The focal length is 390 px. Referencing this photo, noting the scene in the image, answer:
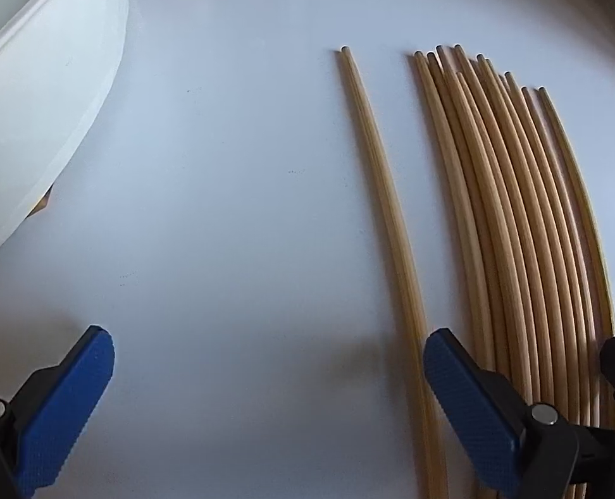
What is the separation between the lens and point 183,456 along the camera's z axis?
109 mm

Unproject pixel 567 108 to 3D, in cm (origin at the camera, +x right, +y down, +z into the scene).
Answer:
(15.6, -7.8, 18.0)

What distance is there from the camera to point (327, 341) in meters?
0.13

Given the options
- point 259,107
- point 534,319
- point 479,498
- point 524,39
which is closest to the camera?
point 479,498

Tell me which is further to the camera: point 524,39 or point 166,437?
point 524,39

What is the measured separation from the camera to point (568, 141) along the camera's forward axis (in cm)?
16.5

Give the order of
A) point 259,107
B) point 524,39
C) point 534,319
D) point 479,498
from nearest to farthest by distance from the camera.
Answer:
point 479,498 → point 534,319 → point 259,107 → point 524,39

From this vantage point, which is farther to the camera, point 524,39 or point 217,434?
point 524,39

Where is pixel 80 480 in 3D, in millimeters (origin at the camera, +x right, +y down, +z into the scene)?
(-76, 83, 100)

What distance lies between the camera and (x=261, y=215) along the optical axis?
0.14m

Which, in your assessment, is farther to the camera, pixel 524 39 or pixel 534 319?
pixel 524 39

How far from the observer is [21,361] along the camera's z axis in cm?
11.2

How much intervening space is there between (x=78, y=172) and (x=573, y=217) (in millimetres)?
223

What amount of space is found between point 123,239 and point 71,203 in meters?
0.03

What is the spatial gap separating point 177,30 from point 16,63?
12.1cm

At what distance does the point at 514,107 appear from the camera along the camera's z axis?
0.17 meters

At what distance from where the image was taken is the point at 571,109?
0.18 meters

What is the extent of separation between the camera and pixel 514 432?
0.07 metres

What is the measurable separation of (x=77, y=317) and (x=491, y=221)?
16.1cm

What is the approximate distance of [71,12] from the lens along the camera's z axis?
3.35 inches

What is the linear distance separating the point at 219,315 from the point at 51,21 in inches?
4.27

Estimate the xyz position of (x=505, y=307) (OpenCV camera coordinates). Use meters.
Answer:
(0.074, 0.022, 0.131)

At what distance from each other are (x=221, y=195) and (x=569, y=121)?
194 millimetres
